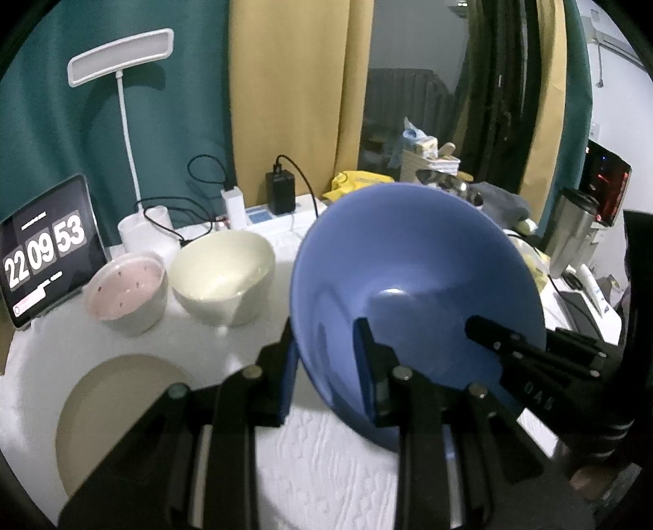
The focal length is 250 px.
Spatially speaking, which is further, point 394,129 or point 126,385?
point 394,129

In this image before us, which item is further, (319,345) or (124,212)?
(124,212)

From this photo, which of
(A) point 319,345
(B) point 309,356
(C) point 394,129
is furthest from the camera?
(C) point 394,129

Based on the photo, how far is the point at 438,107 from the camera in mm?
965

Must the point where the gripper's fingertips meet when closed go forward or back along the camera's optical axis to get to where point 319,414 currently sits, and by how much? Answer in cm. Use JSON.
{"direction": "forward", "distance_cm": 5.5}

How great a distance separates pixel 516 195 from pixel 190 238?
63.8 centimetres

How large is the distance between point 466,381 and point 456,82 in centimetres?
135.8

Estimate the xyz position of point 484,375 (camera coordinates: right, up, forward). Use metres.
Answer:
(0.110, -0.078, 0.134)

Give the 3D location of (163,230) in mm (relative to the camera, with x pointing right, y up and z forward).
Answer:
(-249, 49, 325)

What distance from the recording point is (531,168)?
0.697 m

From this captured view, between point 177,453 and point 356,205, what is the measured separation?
15.6cm

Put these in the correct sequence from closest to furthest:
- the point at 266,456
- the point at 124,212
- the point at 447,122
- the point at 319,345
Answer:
the point at 319,345 → the point at 266,456 → the point at 124,212 → the point at 447,122

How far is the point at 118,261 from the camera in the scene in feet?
0.813

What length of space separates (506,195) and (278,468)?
580 mm

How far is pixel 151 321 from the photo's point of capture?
0.225 m

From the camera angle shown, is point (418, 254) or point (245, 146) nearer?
point (418, 254)

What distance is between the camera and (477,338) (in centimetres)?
14.3

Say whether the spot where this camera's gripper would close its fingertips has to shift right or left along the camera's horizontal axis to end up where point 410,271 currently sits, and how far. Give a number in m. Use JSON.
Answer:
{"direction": "right", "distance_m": 0.072}

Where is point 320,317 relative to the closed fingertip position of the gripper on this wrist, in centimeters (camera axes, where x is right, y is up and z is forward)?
(-0.2, 0.3, 1.2)

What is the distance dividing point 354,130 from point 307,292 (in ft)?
1.256

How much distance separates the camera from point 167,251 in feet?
1.107

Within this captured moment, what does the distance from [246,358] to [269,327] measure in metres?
0.046

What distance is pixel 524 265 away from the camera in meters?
0.139

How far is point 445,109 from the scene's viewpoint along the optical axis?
98.7 centimetres

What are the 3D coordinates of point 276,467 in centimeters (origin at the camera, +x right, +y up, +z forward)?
(-3.8, -16.0, 14.4)

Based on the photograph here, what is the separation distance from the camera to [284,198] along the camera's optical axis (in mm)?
388

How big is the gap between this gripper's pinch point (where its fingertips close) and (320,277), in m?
0.030
